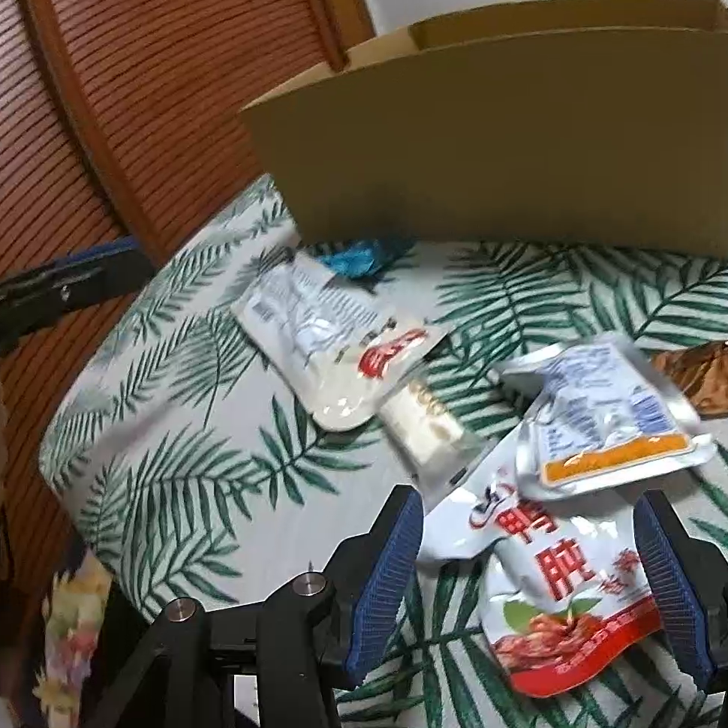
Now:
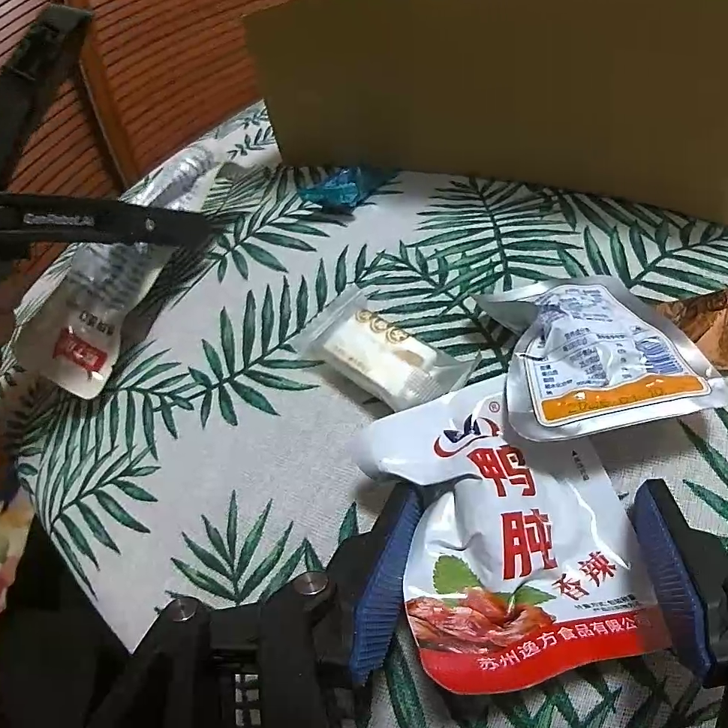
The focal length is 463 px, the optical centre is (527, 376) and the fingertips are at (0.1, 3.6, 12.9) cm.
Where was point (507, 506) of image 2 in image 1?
[538, 547]
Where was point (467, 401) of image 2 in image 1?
[487, 471]
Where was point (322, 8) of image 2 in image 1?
[322, 97]
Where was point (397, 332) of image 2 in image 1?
[437, 406]
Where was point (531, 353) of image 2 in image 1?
[541, 418]
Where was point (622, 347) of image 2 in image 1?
[616, 412]
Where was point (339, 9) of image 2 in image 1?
[338, 97]
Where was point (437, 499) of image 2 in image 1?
[486, 562]
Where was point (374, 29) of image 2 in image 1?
[370, 114]
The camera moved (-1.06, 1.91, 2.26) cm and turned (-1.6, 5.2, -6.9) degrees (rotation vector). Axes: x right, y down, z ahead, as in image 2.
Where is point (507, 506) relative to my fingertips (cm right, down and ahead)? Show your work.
In image 1: (538, 547)
Lens distortion: too large to triangulate
Estimated depth ≈ 11.1 cm
Right of the camera = (x - centre x) * depth / focal length = (507 - 527) * 11.1 / 463 = -0.5 cm
Down from the camera = (y - centre y) * depth / focal length = (506 - 376) * 11.1 / 463 = 3.1 cm
From the fingertips = (right, down, depth) - fingertips = (-0.5, 3.1, 11.1) - (0.1, 3.6, 12.9) = (-0.6, -0.5, -1.8) cm
If I closed now, would that point be between the fingertips? yes
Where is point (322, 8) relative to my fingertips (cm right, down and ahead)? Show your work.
In image 1: (322, 97)
Lens distortion: too large to triangulate
Estimated depth ≈ 17.0 cm
Right of the camera ≈ -11.0 cm
Down from the camera ≈ -19.7 cm
From the fingertips = (right, down, depth) - fingertips = (-11.0, -19.7, 17.0) - (0.1, 3.6, 12.9) = (-11.1, -23.3, 4.1) cm
If I closed now, would that point be between the fingertips? no
